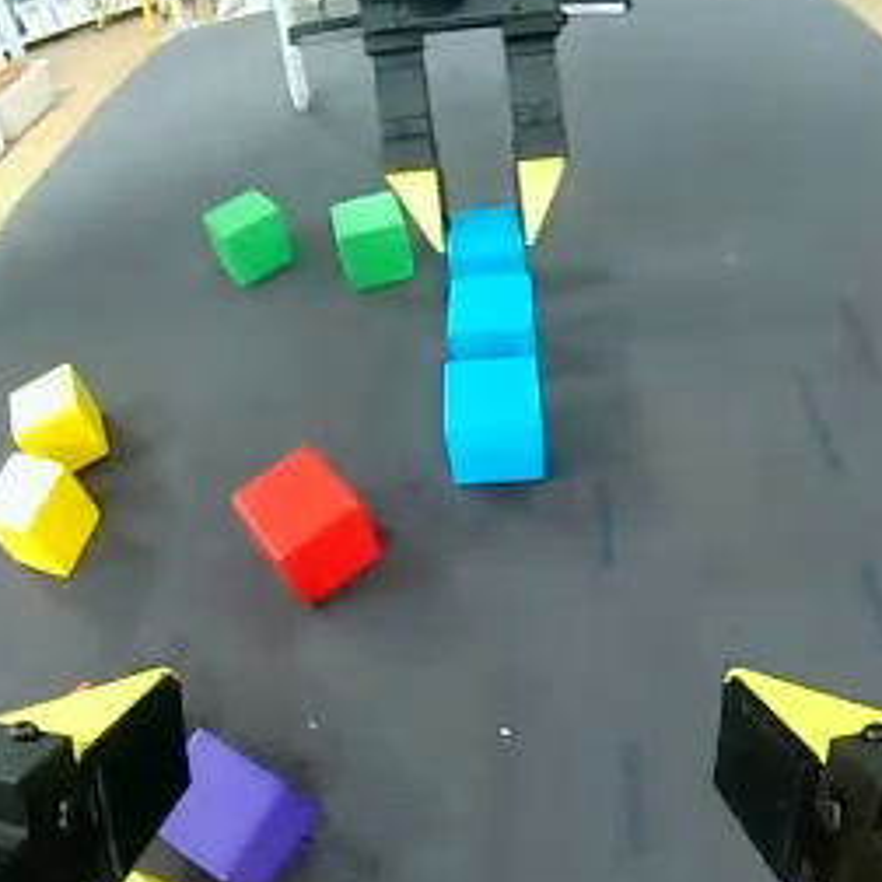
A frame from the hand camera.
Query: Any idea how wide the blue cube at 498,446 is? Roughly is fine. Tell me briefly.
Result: 29 mm wide.
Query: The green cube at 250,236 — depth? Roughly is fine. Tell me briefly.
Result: Roughly 323 mm from the viewpoint.
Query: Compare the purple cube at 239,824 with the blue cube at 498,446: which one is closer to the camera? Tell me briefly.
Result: The nearer one is the purple cube.
